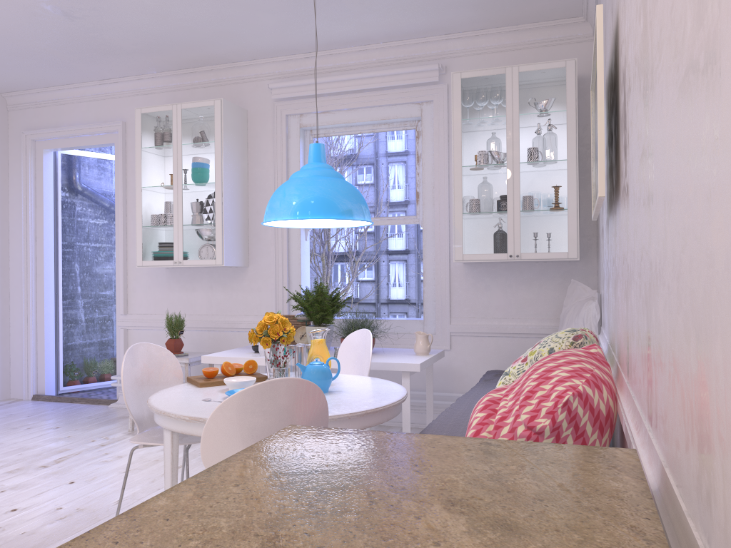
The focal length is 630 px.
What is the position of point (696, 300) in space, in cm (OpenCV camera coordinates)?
(40, 3, 77)

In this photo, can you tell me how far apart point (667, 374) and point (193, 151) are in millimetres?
4532

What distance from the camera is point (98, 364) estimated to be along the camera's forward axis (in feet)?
21.4

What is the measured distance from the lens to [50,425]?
195 inches

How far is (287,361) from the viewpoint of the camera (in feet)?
10.0

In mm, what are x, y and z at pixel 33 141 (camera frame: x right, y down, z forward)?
(-3174, -1268, 6060)

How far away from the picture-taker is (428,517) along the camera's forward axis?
790 millimetres

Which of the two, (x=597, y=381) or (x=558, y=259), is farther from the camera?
(x=558, y=259)

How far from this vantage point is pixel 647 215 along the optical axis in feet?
4.20

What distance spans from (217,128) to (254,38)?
0.73m

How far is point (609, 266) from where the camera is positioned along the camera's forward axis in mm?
2836

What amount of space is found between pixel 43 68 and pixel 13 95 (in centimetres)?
94

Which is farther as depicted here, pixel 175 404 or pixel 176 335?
pixel 176 335

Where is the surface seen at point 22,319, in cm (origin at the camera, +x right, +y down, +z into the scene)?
(-329, 43, 607)

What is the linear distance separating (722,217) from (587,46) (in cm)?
429

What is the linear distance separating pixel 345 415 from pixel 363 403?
0.20 m

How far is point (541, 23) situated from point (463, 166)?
119 cm

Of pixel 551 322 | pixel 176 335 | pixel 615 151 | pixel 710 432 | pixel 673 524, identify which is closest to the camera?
pixel 710 432

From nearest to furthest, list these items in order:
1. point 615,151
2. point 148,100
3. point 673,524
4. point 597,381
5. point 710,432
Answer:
point 710,432, point 673,524, point 597,381, point 615,151, point 148,100

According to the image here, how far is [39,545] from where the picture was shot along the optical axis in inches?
107

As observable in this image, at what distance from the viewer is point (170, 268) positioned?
5.54 meters

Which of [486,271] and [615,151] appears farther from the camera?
[486,271]

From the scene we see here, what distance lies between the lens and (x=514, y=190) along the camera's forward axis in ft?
13.8
